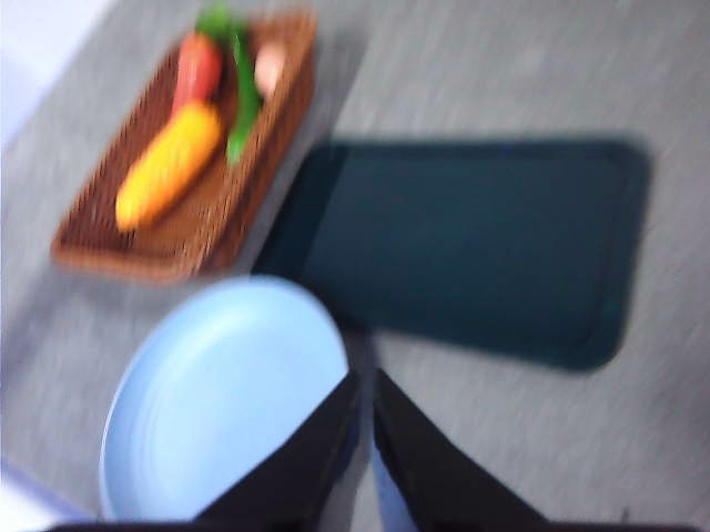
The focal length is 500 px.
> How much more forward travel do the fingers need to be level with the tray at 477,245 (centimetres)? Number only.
20.9
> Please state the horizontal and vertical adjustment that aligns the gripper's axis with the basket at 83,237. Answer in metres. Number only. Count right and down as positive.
(-0.261, 0.074)
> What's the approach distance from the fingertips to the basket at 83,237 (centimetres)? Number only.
34.2
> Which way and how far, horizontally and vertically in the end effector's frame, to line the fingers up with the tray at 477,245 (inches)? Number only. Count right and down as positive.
(2.9, 1.4)
